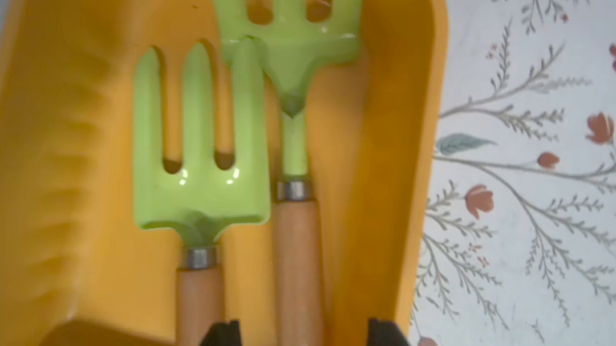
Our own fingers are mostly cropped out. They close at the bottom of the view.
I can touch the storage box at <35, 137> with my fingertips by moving 11.2 cm left, 0.9 cm up and 8.2 cm forward.
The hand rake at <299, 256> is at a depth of 18.2 cm.
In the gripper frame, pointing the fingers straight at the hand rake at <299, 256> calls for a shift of 0.1 cm right and 4.7 cm down.
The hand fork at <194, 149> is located 12.2 cm from the end effector's fingertips.
